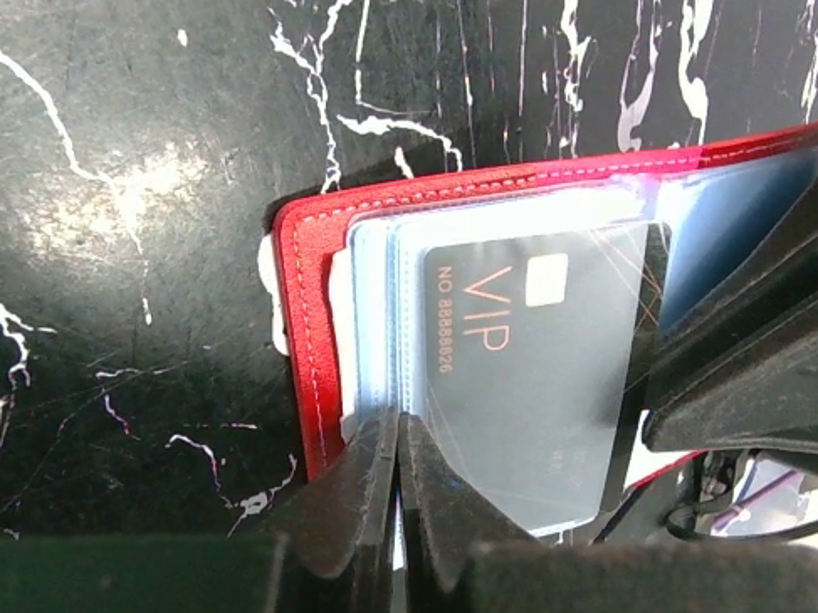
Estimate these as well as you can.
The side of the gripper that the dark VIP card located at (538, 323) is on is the right.
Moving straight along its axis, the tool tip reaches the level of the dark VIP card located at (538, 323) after 0.5in.
